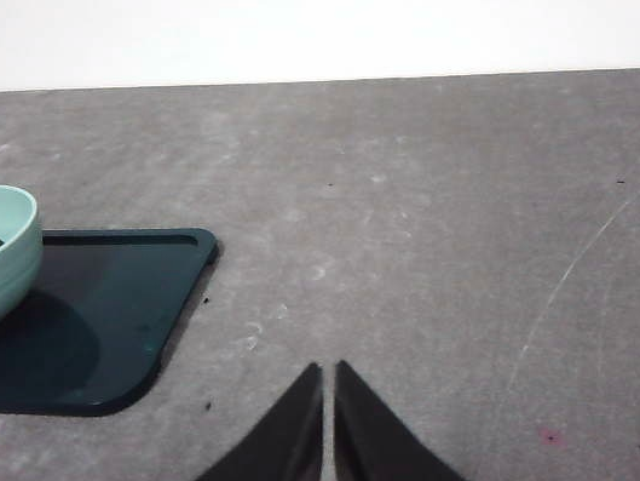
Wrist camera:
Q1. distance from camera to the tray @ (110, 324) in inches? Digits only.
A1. 12.6

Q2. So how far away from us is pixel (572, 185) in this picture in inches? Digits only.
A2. 16.1

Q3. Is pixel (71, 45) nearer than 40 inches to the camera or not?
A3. Yes.

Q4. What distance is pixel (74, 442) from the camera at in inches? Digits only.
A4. 10.0

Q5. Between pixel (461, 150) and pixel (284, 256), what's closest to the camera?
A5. pixel (284, 256)

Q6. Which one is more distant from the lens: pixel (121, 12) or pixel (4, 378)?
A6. pixel (121, 12)

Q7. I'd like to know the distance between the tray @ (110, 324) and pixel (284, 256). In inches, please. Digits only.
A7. 4.5

